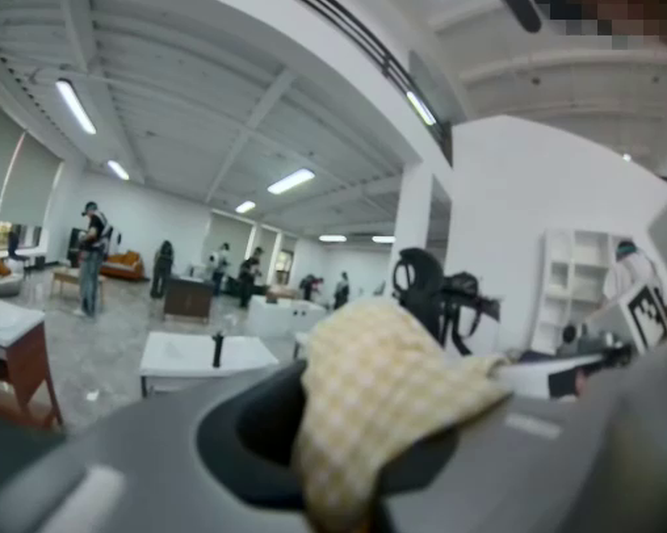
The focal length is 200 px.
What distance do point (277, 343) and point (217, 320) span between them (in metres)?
1.240

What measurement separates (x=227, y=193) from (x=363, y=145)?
369.5cm

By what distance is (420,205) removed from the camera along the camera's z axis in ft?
5.811

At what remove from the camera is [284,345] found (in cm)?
307.4

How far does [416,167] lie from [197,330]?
3.649m

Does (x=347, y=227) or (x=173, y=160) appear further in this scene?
(x=347, y=227)

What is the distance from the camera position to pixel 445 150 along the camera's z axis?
2617 mm

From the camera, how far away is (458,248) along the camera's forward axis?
7.381 feet

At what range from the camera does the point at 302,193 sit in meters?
3.862

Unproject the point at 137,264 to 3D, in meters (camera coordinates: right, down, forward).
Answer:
(-4.643, -0.026, 3.447)

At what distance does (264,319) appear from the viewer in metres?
3.253

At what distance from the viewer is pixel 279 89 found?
1221 mm

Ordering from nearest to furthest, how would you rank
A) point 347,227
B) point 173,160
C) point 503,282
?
point 503,282 → point 173,160 → point 347,227

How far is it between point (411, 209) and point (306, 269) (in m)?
4.079

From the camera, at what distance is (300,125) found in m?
1.869

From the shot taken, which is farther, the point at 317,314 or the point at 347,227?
the point at 347,227

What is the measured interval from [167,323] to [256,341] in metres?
2.388

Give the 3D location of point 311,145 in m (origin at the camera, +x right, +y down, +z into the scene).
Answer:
(-0.253, -1.520, 2.220)

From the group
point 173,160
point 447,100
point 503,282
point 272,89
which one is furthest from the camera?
point 173,160

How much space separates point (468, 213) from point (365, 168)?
1.478 meters

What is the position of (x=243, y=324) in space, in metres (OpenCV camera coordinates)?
(-1.690, 1.120, 3.443)

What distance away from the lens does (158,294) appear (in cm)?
308.0

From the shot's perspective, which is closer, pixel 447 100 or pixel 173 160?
pixel 447 100
